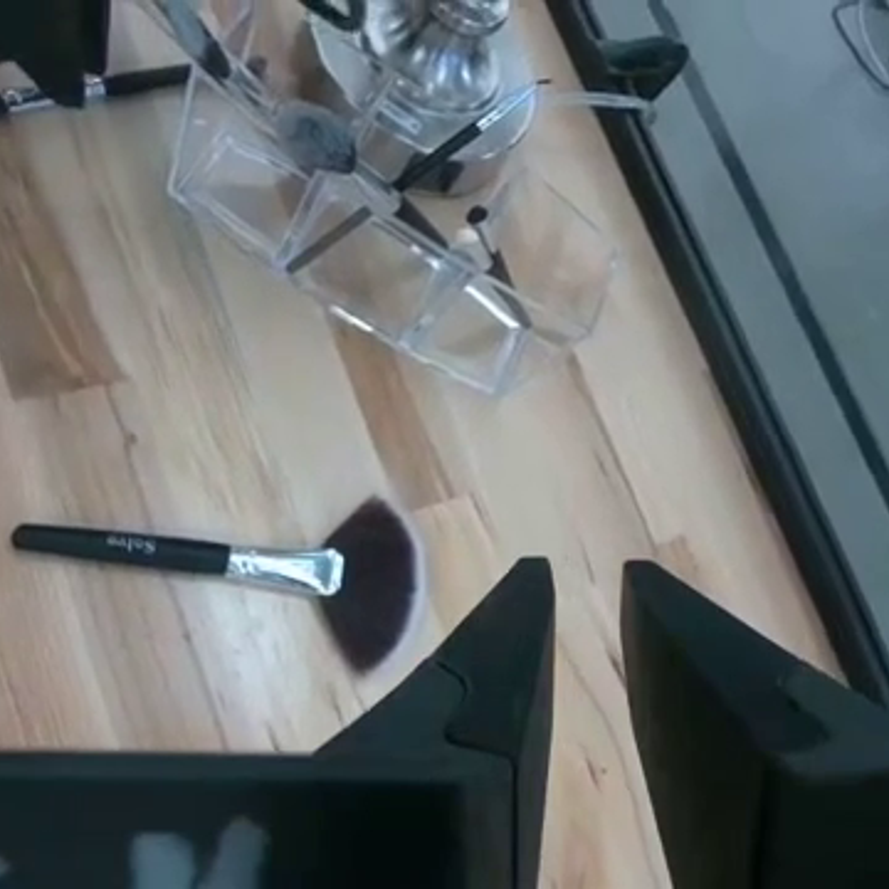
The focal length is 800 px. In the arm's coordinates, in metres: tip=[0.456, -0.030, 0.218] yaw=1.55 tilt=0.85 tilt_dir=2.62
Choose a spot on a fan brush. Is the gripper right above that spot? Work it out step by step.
Fan brush: pixel (225, 566)
Going straight down, the gripper lands at: (238, 688)
Offset right in the picture ≈ -0.011 m
Offset up in the picture ≈ 0.044 m
Picture right, in the arm's axes = (cos(yaw), sin(yaw)) = (cos(1.55), sin(1.55)) = (0.021, 1.000)
Picture up, in the arm's axes = (-sin(yaw), cos(yaw)) = (-1.000, 0.021)
Move = offset right · picture right + offset up · picture up = -0.011 · (0.021, 1.000) + 0.044 · (-1.000, 0.021) = (-0.044, -0.010) m
Target = tip + move = (0.456, -0.030) + (-0.044, -0.010) = (0.412, -0.040) m
Length of the move = √((-0.044)² + (-0.010)²) = 0.045 m
Lined up (within 0.02 m)? 0.045 ≥ 0.02, so no
